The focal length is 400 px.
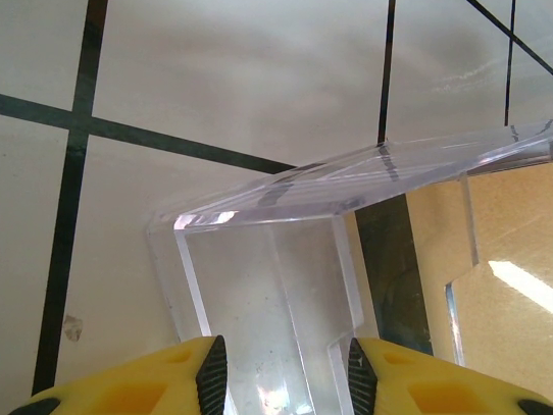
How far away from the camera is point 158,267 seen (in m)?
0.097

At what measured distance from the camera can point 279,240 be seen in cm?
11.6

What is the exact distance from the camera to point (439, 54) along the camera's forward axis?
17.1 cm

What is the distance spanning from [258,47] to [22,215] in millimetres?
74

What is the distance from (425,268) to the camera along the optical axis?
0.103 m

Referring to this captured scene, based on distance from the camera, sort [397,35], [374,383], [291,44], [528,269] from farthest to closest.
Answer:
[397,35] > [291,44] > [528,269] > [374,383]

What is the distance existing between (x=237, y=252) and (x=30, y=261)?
0.048 m

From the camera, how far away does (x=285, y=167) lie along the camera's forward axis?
0.396 feet

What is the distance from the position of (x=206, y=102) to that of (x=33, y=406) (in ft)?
0.246

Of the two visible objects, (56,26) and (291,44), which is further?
(291,44)

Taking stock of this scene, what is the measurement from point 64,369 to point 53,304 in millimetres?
14

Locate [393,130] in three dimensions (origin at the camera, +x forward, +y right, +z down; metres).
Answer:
(0.152, 0.044, -0.029)

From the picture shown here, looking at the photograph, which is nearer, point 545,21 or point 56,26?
point 56,26

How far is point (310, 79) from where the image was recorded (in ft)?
0.416

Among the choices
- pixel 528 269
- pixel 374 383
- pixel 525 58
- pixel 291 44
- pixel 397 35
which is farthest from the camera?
pixel 525 58

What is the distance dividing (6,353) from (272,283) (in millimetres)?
64

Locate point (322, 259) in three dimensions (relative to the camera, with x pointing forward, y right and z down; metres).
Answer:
(0.125, 0.014, 0.016)

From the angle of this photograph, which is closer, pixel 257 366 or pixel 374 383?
pixel 374 383

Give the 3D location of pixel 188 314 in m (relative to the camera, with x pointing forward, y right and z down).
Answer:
(0.101, -0.022, 0.027)

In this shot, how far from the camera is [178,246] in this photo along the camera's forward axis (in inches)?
3.93

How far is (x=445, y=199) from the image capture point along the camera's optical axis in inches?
3.83

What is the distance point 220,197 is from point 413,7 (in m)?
0.116

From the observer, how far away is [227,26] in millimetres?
109
